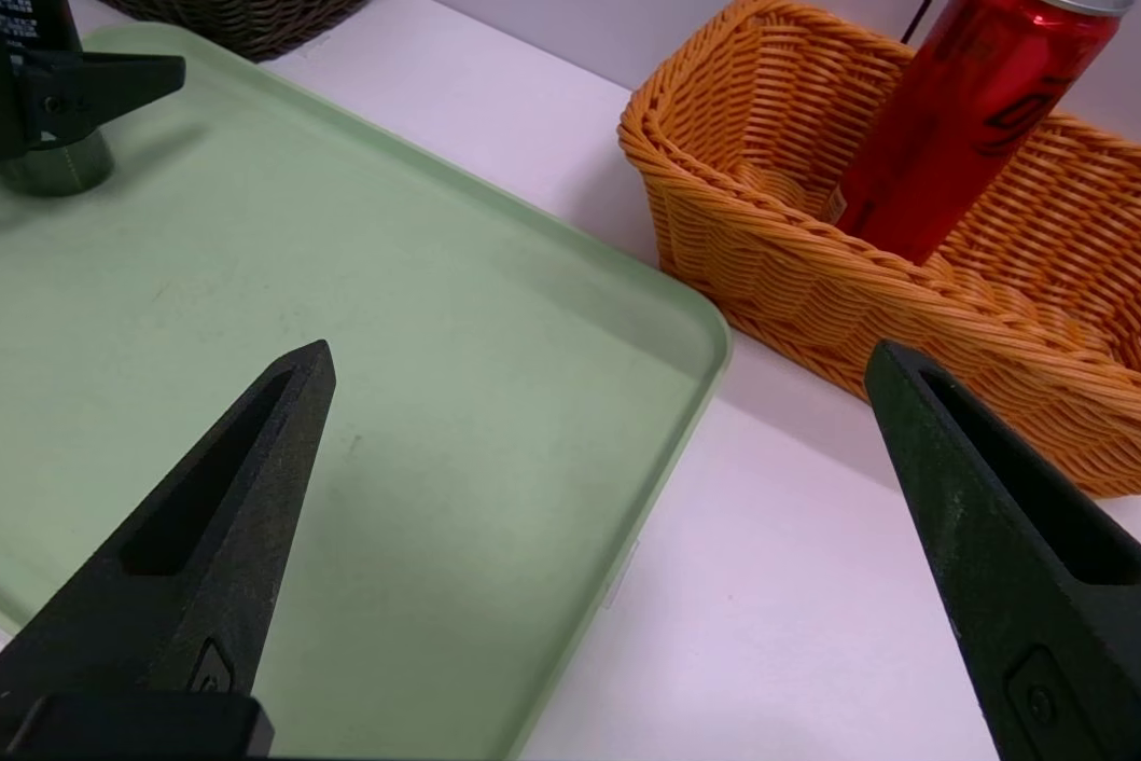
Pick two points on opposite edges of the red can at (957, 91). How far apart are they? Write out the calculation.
True size ~ 5.4 cm
Endpoints: (914, 56), (1021, 144)
Size in pixels = sqrt((1021 - 914)**2 + (144 - 56)**2) = 139 px
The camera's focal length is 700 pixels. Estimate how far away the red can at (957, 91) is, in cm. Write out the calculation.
Distance = focal length * true size / size in pixels = 700 * 5.4 / 139 = 27.2 cm
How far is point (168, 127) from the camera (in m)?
0.358
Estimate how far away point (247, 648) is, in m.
0.082
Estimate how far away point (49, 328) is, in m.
0.275
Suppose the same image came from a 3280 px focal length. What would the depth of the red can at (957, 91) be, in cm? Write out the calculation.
Distance = focal length * true size / size in pixels = 3280 * 5.4 / 139 = 127.4 cm
